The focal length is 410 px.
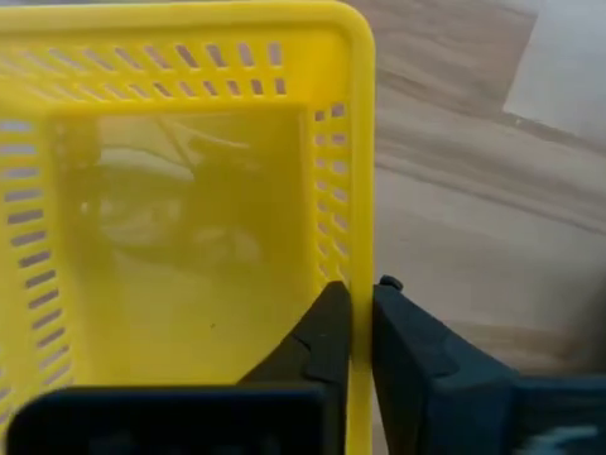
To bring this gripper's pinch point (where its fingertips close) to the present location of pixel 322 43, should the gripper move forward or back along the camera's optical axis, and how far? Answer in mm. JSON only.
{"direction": "back", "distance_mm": 24}

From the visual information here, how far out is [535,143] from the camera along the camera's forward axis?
145 millimetres

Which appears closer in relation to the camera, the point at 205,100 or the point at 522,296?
the point at 205,100

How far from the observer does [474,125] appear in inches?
5.64

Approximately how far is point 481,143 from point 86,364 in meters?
0.169

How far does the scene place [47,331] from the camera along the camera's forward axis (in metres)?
0.144

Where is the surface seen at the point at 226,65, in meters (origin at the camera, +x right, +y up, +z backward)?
(-0.019, 0.042, -0.106)

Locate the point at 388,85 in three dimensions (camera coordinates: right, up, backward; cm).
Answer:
(3.0, 4.9, -14.1)

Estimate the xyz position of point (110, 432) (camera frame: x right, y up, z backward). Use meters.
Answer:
(-0.017, -0.018, -0.036)

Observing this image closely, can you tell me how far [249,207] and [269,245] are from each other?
15 mm

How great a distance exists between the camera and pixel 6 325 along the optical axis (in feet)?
0.419

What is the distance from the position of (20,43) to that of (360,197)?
77mm

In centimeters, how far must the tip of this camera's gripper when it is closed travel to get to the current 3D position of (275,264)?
4.8

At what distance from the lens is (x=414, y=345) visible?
2.73 inches

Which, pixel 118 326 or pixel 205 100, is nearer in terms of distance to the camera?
pixel 205 100

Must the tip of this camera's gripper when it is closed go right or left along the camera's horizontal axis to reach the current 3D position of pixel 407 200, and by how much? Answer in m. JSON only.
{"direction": "right", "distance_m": 0.023}

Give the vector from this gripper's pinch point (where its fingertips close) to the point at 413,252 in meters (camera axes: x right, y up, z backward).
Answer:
(0.027, 0.009, -0.044)

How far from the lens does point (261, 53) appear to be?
97mm

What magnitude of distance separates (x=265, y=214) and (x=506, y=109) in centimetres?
9.3

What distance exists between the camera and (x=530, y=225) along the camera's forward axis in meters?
0.151

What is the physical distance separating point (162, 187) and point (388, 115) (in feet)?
0.271

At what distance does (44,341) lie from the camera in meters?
0.144

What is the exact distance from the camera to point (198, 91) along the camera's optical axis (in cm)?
12.5

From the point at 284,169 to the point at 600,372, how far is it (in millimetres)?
154
